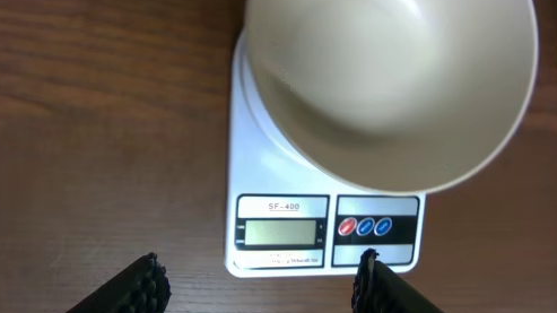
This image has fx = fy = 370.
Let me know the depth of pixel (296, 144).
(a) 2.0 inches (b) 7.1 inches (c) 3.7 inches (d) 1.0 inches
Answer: b
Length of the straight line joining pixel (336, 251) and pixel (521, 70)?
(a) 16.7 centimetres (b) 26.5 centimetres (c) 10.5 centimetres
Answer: a
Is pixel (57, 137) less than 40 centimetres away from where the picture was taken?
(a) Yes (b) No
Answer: a
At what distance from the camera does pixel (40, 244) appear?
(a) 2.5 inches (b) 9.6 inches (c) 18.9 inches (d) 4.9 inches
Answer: b
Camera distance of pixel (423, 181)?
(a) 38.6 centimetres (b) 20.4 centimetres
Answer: b
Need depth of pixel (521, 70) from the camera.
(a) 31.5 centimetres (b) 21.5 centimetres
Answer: b
